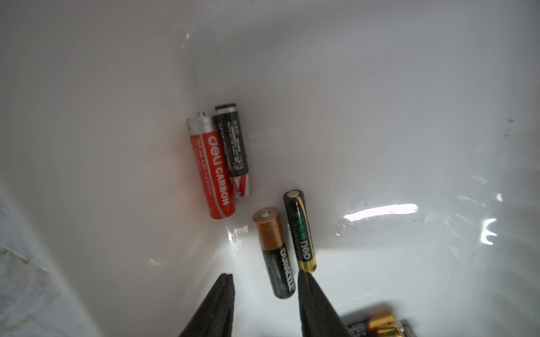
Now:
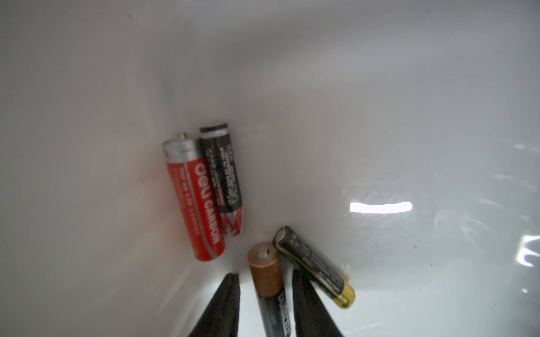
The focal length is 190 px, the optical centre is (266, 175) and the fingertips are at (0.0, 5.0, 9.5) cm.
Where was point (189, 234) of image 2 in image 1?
[205, 195]
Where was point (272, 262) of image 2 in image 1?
[272, 219]
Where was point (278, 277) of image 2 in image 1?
[279, 234]
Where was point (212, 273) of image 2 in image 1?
[225, 235]
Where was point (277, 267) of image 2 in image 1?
[277, 226]
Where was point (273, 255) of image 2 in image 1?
[273, 214]
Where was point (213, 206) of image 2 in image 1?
[223, 172]
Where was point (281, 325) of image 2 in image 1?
[285, 279]
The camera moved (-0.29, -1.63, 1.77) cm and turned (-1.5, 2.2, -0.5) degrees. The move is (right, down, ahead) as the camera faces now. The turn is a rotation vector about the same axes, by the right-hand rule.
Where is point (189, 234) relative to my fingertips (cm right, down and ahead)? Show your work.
In image 1: (205, 195)
Lens distortion: small
Corrected for the turn = (205, 195) rotated by (1.5, -2.2, 0.5) degrees = (197, 190)
Disparity in y = 190 - 234 = -44 px
Pixels from centre = 190 - 175 = 15 px
Depth = (focal length · move down - pixels from centre · move ahead) / disparity = (190 · (-1.63) - 15 · 1.77) / (-44) = (-309.7 - 26.55) / (-44) = -336.25 / (-44) = 7.6 cm
Right of the camera ≈ -3.1 cm
Down from the camera ≈ 2.2 cm
From the fingertips = (right, down, depth) - fingertips = (-3.1, 2.2, 7.6) - (0.0, 5.0, 9.5) = (-3.1, -2.8, -1.9) cm
Between the fingers? no
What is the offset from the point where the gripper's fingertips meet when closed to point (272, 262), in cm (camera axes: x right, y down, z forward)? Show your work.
In image 1: (272, 219)
Lens distortion: small
Corrected for the turn = (272, 219) rotated by (1.5, -2.2, 0.5) degrees = (264, 214)
Disparity in y = 214 - 262 = -48 px
Pixels from centre = 214 - 175 = 39 px
Depth = (focal length · move down - pixels from centre · move ahead) / disparity = (190 · (-1.63) - 39 · 1.77) / (-48) = (-309.7 - 69.03) / (-48) = -378.73 / (-48) = 7.9 cm
Right of the camera ≈ 0.2 cm
Down from the camera ≈ 3.4 cm
From the fingertips = (right, down, depth) - fingertips = (0.2, 3.4, 7.9) - (0.0, 5.0, 9.5) = (0.2, -1.6, -1.6) cm
Between the fingers? no
